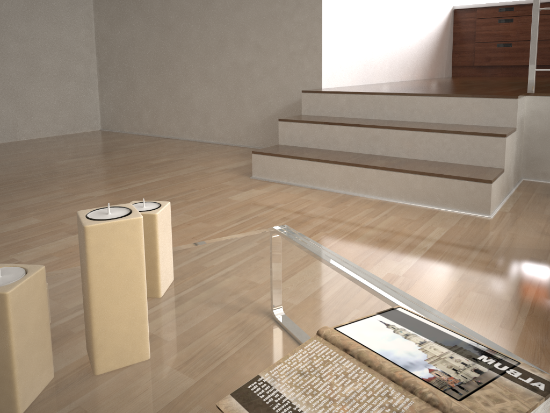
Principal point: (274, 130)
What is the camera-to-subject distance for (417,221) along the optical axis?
1829 mm

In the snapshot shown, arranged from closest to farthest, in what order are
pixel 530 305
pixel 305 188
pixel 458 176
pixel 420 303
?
pixel 420 303, pixel 530 305, pixel 458 176, pixel 305 188

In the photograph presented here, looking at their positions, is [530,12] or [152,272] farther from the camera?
[530,12]

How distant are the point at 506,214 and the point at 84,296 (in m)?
1.77

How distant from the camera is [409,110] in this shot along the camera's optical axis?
2518mm

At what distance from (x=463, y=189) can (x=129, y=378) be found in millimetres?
1656

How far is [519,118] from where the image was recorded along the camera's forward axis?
2.26m

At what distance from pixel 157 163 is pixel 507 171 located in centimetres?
200

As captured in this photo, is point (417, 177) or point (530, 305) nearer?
point (530, 305)

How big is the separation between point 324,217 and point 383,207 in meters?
0.29

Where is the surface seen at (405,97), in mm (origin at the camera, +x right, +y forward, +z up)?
(701, 2519, 179)

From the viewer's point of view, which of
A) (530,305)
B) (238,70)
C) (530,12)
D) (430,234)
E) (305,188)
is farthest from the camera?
(530,12)

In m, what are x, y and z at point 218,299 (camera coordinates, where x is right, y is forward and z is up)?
(-0.09, 0.73, -0.26)

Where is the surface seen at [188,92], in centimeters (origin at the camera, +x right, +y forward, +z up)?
(-71, 384, 32)

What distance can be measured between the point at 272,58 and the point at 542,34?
10.7 feet

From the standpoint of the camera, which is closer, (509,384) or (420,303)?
(509,384)

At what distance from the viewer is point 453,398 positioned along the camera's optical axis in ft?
1.42

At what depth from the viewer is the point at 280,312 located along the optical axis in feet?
2.25

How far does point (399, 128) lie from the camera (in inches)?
90.5

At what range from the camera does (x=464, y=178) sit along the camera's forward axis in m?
1.90

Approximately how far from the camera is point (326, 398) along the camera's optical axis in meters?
0.45

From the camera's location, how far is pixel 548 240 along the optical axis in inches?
63.8

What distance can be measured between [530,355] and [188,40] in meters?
3.27
